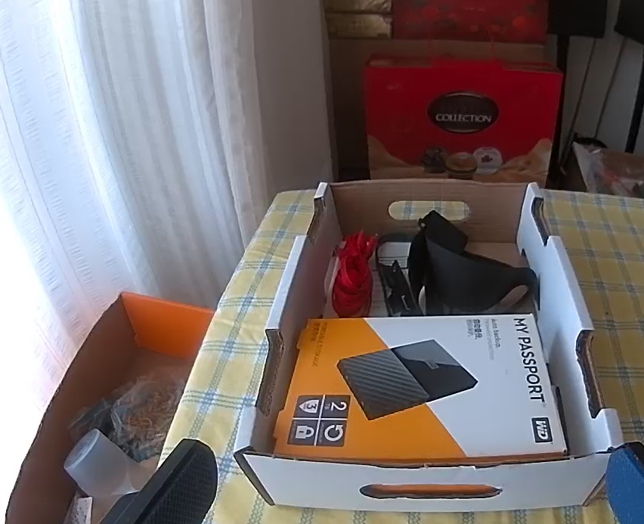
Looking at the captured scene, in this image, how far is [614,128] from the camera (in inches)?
40.23

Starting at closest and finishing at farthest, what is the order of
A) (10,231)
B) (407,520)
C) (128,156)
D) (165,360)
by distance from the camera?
(407,520), (10,231), (128,156), (165,360)

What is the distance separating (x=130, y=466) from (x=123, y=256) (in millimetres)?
225

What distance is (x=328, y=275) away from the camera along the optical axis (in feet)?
1.200

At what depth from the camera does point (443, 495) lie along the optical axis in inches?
7.89

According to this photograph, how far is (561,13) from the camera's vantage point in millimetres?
719

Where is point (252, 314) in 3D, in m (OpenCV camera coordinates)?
(-0.055, 0.040, 0.364)

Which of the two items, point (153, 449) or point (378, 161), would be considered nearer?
point (153, 449)

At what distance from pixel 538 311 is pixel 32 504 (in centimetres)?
47.6

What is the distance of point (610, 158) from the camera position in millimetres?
754

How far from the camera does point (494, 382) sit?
0.221 meters

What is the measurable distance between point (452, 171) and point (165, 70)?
534mm

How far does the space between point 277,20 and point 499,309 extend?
0.411 metres

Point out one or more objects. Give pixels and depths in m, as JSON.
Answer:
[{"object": "stacked red gift boxes", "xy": [462, 116], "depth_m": 0.720}, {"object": "black pouch", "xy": [467, 277], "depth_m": 0.308}, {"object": "cardboard tray", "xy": [430, 491], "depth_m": 0.200}]

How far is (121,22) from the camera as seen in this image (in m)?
0.376

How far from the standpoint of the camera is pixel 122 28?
1.245 ft

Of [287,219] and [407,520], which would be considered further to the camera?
[287,219]

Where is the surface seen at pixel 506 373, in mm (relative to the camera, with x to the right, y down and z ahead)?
(95, 58, 224)
